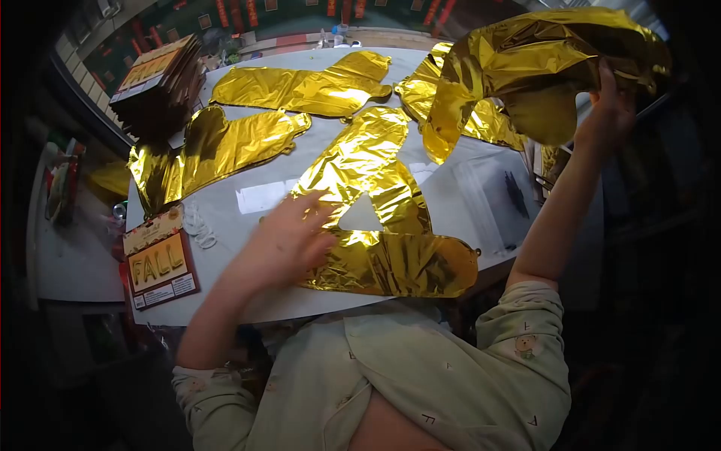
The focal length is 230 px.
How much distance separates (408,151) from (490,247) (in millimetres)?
252

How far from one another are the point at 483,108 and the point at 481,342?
529 mm

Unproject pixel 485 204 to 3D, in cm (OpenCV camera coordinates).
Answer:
(25.0, -2.8, 43.0)

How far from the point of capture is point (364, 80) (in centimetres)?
44.8

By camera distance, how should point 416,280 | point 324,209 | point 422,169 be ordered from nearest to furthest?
point 324,209, point 416,280, point 422,169

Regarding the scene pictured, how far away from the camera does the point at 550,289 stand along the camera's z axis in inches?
9.69

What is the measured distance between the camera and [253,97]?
407mm

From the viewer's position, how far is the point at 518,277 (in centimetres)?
31.2

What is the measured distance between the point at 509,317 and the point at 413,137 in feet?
1.217

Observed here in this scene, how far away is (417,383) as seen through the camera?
7.75 inches

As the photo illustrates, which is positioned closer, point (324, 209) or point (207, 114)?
point (324, 209)

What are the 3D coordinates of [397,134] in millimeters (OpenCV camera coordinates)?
(67, -165, 436)

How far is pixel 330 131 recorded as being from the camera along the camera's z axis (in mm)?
416

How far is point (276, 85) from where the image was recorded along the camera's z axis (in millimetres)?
423

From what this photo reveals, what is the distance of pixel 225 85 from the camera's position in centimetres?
40.0

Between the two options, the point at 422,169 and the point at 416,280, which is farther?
the point at 422,169

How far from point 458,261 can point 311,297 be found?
26.3cm

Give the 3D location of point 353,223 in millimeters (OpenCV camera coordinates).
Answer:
(-18, 10, 381)

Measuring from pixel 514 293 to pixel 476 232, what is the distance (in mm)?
158

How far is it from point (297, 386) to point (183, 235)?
0.313 m

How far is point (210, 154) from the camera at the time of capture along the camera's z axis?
1.213ft

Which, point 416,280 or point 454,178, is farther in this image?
point 454,178

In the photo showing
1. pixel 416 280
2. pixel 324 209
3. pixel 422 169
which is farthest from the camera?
pixel 422 169
